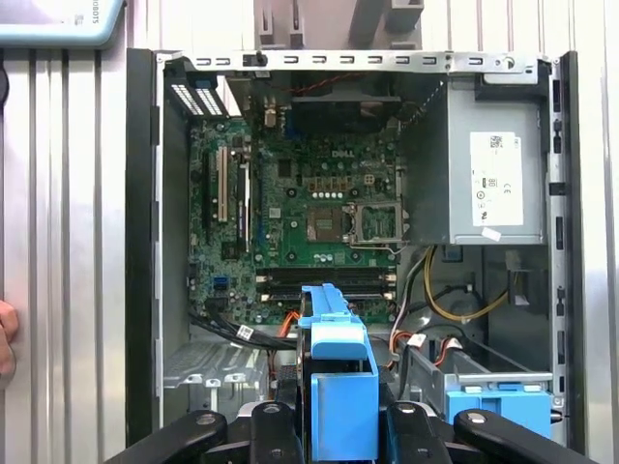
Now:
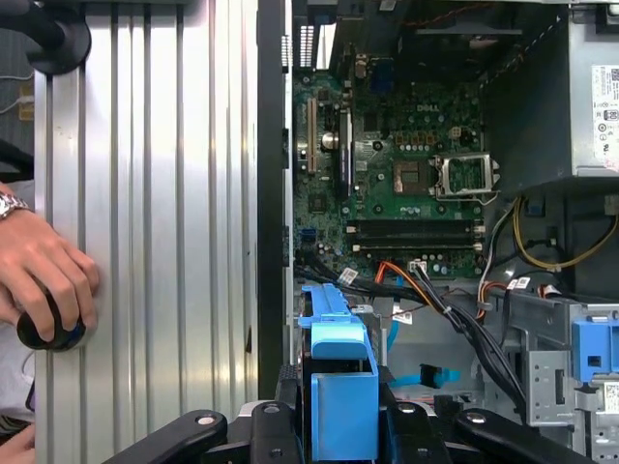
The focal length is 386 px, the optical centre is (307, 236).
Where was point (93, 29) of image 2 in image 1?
[11, 74]
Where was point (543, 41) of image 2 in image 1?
[433, 101]
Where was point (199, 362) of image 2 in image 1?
[117, 405]
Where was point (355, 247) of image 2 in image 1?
[264, 297]
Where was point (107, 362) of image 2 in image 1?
[25, 406]
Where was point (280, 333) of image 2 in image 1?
[148, 406]
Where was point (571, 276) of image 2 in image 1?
[485, 324]
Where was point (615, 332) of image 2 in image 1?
[487, 402]
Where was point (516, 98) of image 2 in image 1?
[419, 151]
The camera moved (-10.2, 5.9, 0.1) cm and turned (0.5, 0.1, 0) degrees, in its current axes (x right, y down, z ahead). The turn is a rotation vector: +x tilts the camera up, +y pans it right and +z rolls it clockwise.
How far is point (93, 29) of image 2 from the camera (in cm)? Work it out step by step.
In image 1: (11, 74)
Lens distortion: small
Without the rotation = (11, 74) rotated by (-0.5, -0.1, 0) degrees = (11, 78)
Disparity in x = 11 − 93 = -82 px
Pixels from centre = 11 − 307 = -296 px
Depth = (focal length × move right − pixels from centre × move ahead) ÷ disparity = (386 × (-10.2) − (-296) × 0.1) ÷ (-82) = (-3937.2 − (-29.6)) ÷ (-82) = -3907.6 ÷ (-82) = 47.7 cm
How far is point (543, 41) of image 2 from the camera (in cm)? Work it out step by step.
In image 1: (433, 101)
Lens distortion: small
Without the rotation = (433, 101) rotated by (-0.5, -0.1, 0) degrees = (432, 105)
Disparity in x = 432 − 543 = -111 px
Pixels from centre = 432 − 307 = 125 px
Depth = (focal length × move right − pixels from centre × move ahead) ÷ disparity = (386 × (-10.2) − 125 × 0.1) ÷ (-111) = (-3937.2 − 12.5) ÷ (-111) = -3949.7 ÷ (-111) = 35.6 cm
